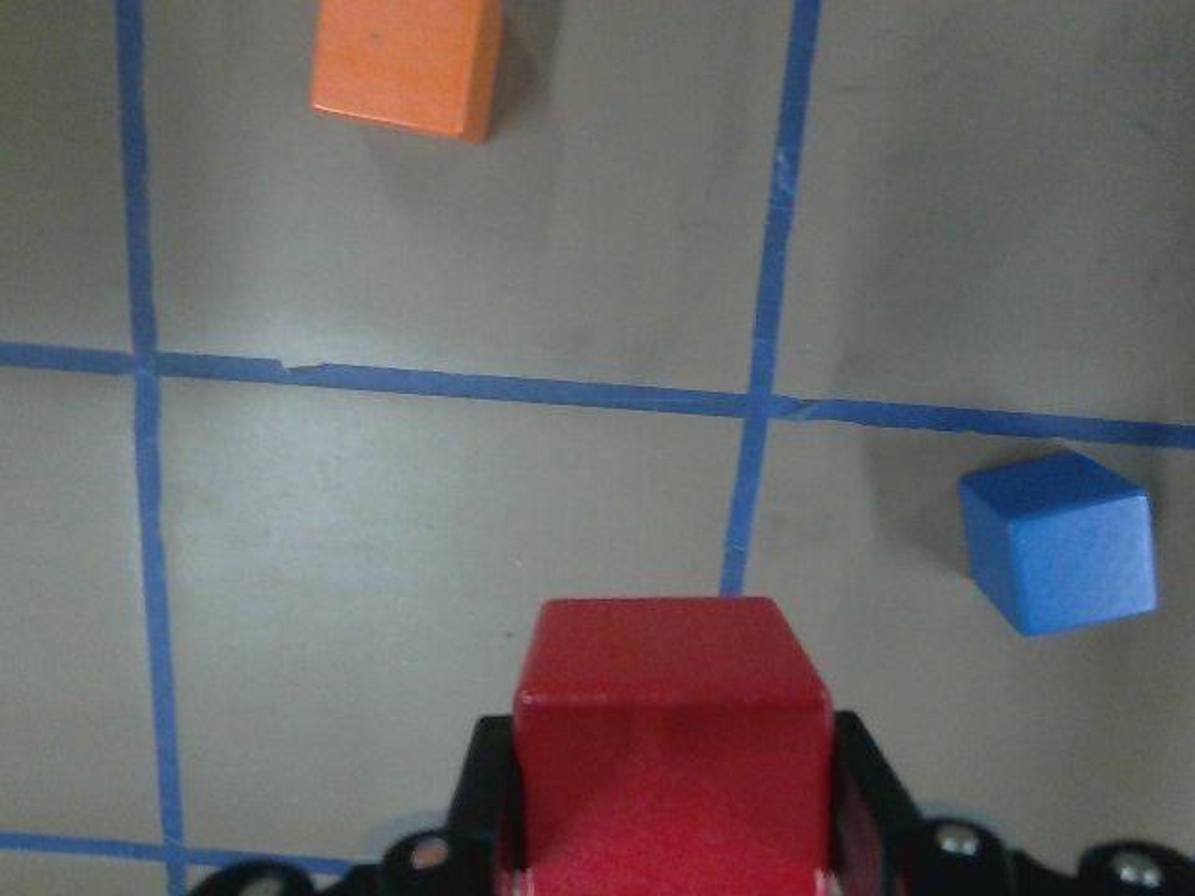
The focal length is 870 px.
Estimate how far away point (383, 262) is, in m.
0.334
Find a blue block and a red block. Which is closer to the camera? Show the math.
Blue block: at (1059, 536), depth ≈ 30.6 cm
Red block: at (674, 717), depth ≈ 13.8 cm
Compare the depths: 13.8 < 30.6
Closer: red block
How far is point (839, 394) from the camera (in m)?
0.346
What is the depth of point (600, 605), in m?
0.180
